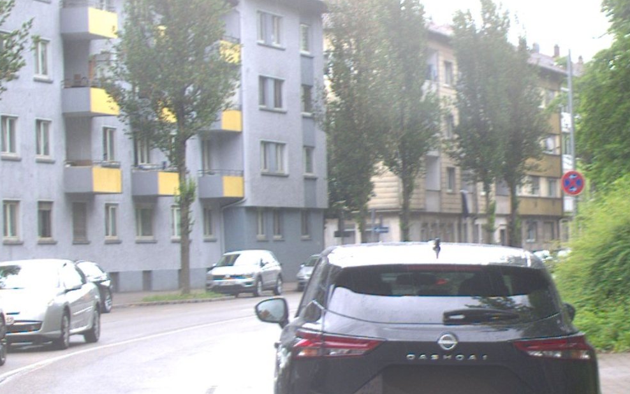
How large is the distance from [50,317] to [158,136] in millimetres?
36318

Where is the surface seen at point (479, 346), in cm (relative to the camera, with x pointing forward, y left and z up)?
(1099, -83, -75)

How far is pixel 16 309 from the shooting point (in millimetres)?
29783

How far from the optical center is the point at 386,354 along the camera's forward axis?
11055 millimetres

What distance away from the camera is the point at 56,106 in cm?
7300

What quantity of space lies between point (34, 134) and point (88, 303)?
3760 centimetres

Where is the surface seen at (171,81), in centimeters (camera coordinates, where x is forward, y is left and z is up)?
(6964, 454, 364)

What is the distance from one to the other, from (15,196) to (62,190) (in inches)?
143

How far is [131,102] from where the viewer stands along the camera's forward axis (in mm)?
76613

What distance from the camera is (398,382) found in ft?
36.3

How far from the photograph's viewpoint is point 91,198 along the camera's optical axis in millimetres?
75369

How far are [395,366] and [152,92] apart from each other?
196 feet

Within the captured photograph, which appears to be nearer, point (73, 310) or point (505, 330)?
point (505, 330)

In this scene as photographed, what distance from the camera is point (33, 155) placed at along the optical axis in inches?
2818

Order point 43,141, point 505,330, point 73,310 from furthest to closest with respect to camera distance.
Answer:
point 43,141 → point 73,310 → point 505,330

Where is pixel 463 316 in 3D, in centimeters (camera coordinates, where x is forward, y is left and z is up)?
(1098, -75, -60)

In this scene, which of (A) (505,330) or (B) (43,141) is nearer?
(A) (505,330)

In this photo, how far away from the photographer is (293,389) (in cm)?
1111

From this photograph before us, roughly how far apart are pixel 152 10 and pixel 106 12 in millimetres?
4769

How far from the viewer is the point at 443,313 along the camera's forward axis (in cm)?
1108

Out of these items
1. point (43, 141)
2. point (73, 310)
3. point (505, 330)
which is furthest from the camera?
point (43, 141)

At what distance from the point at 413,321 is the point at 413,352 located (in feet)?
0.52
